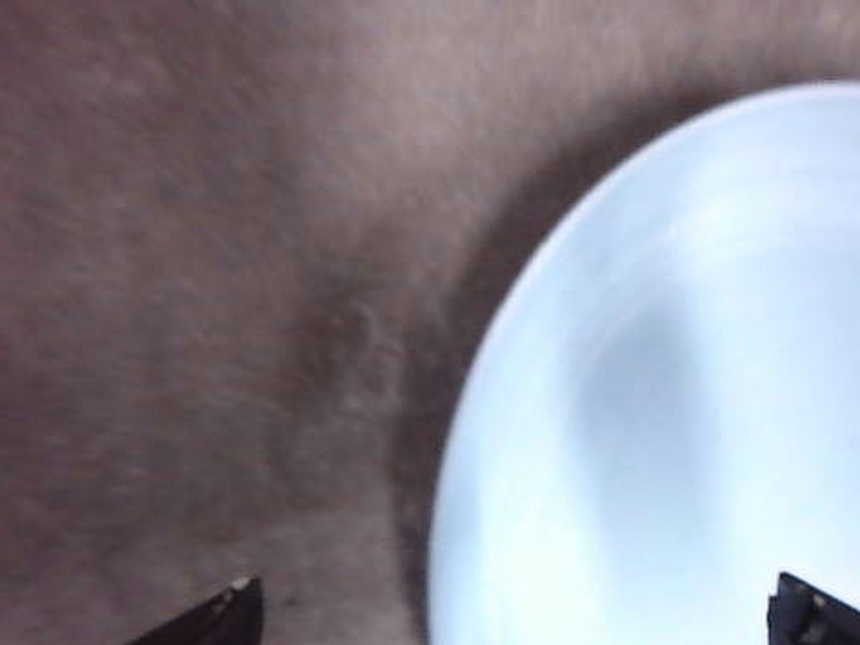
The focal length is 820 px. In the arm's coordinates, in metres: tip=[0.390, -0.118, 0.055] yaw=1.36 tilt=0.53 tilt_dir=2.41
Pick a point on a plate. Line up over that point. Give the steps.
Plate: pixel (791, 349)
Where the gripper would land: (484, 593)
Error right in the image: about 0.075 m
Error up in the image: about 0.052 m
Image right, in the arm's axes = (cos(yaw), sin(yaw)) = (cos(1.36), sin(1.36)) = (0.209, 0.978)
Image up, in the arm's axes = (-sin(yaw), cos(yaw)) = (-0.978, 0.209)
Move = error right * image right + error up * image up = 0.075 * (0.209, 0.978) + 0.052 * (-0.978, 0.209) = (-0.035, 0.084) m
New position = tip + move = (0.390, -0.118) + (-0.035, 0.084) = (0.355, -0.034) m
Distance to move = sqrt((-0.035)^2 + 0.084^2) = 0.091 m
Lined up before the move (within 0.02 m)? 0.091 >= 0.02, so no
